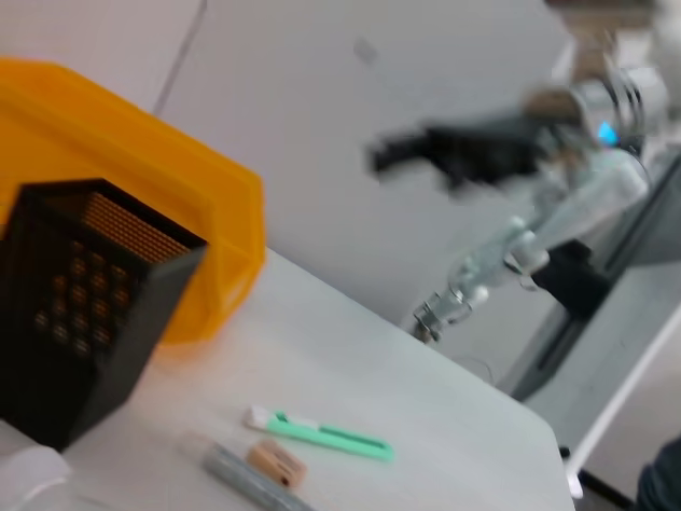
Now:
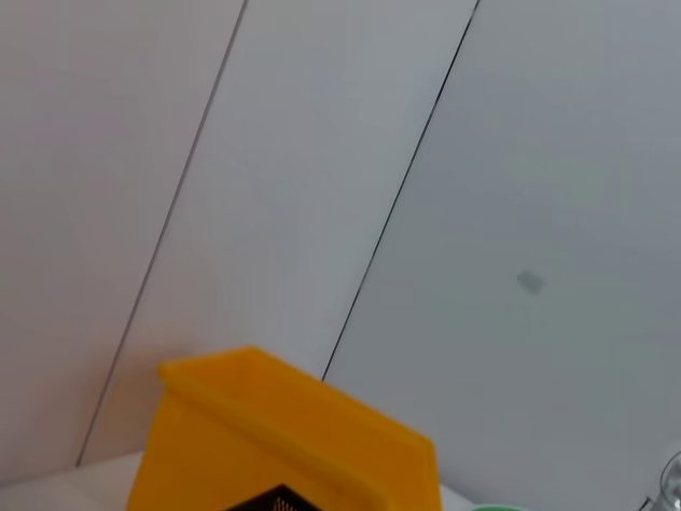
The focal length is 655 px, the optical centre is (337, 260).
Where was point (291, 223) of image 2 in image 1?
out of view
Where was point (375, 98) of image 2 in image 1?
out of view
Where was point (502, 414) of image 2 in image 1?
[326, 186]
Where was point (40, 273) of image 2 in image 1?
out of view
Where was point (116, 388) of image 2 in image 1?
out of view
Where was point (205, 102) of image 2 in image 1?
out of view
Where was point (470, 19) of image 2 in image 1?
out of view
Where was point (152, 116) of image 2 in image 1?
out of view
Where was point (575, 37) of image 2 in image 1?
out of view
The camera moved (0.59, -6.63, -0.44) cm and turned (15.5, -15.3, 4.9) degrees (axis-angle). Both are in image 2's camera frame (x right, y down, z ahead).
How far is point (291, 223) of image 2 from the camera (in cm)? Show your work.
Match in image 1: out of view, so can't triangulate
Depth ~ 63.9 cm
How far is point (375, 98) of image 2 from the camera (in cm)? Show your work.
Match in image 1: out of view, so can't triangulate
Depth ~ 68.0 cm
